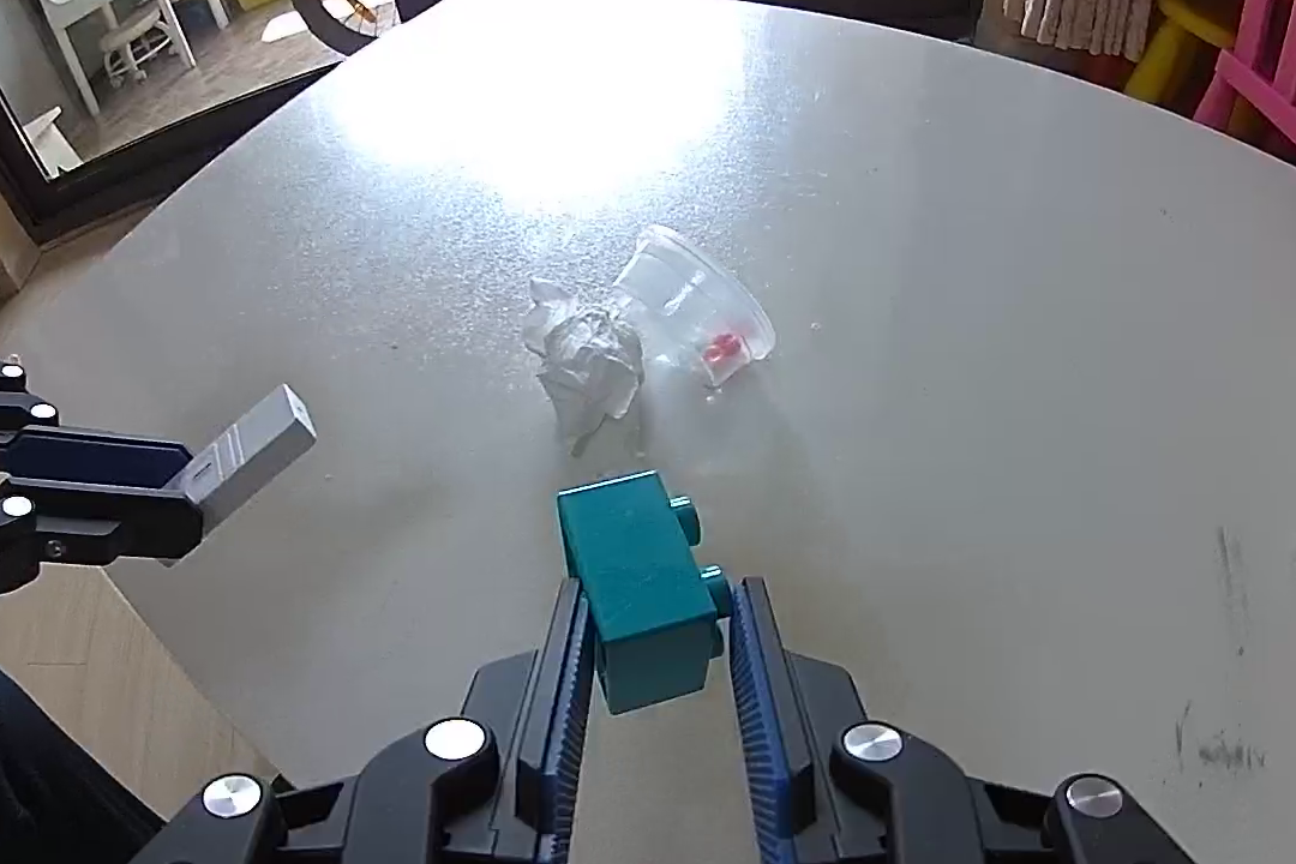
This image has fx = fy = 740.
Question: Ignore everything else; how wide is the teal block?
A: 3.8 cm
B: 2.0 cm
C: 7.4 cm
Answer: B: 2.0 cm

